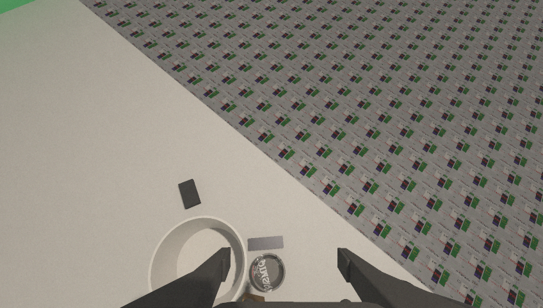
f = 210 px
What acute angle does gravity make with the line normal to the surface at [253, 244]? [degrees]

0°

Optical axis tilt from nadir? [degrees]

25°

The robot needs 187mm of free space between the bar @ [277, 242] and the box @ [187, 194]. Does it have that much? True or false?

false

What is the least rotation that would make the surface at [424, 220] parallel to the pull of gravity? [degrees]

90°

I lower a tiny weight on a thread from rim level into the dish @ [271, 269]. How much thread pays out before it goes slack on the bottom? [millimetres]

23mm

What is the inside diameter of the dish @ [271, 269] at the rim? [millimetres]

56mm

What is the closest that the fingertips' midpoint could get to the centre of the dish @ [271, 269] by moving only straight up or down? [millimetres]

34mm

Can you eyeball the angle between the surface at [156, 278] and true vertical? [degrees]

4°

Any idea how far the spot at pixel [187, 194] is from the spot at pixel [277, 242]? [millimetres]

215mm

